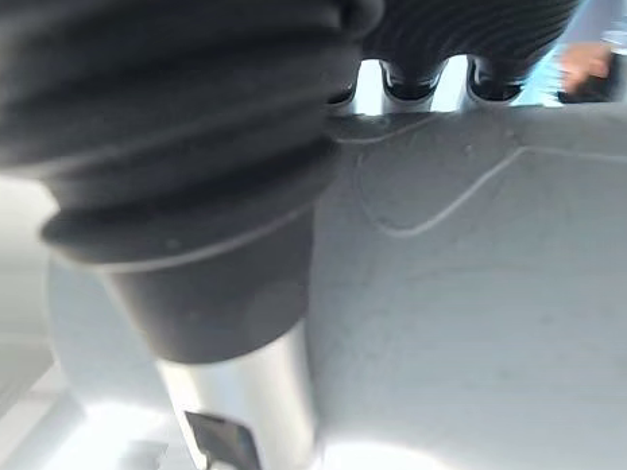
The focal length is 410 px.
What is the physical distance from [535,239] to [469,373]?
0.029 meters

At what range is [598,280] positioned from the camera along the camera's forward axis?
76 mm

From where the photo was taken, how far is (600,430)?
7.8 cm

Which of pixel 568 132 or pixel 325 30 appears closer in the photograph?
pixel 325 30

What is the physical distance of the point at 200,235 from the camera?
0.178ft

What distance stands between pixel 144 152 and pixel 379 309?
0.053m

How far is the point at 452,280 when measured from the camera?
8.0 cm

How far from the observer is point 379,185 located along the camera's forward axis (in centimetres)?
8.7

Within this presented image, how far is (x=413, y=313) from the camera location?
0.267 feet

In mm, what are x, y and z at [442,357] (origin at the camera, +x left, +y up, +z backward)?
(-25, -24, -81)

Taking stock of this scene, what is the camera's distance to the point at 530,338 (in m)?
0.078

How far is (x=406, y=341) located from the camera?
0.268 ft

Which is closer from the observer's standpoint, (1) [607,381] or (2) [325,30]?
(2) [325,30]

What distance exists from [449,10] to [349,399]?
0.076 metres

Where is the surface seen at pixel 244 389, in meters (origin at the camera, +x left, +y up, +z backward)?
(0.012, -0.026, -0.068)

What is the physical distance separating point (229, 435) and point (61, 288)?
54 mm

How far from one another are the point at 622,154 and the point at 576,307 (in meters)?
0.033

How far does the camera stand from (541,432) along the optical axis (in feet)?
0.263

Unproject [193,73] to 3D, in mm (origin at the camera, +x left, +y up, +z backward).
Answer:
(14, 19, -48)

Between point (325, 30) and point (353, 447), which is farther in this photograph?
point (353, 447)
